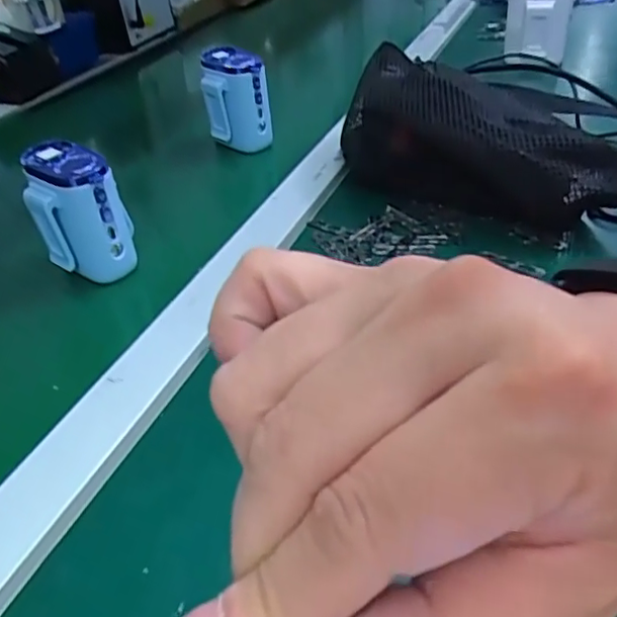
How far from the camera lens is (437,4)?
109.1 cm

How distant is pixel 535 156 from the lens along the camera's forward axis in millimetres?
396

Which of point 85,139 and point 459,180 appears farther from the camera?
point 85,139

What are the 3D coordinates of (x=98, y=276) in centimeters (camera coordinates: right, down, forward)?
(-14.5, -2.2, 42.8)

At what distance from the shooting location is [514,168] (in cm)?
40.8

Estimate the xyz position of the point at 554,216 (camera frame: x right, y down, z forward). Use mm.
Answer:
(172, -64, 432)

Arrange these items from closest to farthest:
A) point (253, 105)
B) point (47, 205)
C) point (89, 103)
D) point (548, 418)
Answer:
point (548, 418), point (47, 205), point (253, 105), point (89, 103)

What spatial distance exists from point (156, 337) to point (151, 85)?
700 millimetres

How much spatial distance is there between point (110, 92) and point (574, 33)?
2.033 feet

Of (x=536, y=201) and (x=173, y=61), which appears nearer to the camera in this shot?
(x=536, y=201)

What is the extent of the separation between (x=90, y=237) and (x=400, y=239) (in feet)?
0.696

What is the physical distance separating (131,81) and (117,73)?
30 millimetres

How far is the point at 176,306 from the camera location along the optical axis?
1.305 feet

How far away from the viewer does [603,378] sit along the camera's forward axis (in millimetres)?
95

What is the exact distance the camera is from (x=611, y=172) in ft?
1.289

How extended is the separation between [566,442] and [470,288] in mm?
31

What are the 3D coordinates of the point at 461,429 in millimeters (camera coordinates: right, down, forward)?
(24, 19, 99)

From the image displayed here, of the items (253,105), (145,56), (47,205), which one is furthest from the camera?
(145,56)

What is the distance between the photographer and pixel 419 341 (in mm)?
111

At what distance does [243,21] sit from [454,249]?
0.863 meters

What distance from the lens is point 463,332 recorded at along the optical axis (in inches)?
4.21

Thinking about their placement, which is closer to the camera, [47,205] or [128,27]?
[47,205]

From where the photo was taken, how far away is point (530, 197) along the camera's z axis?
418 millimetres
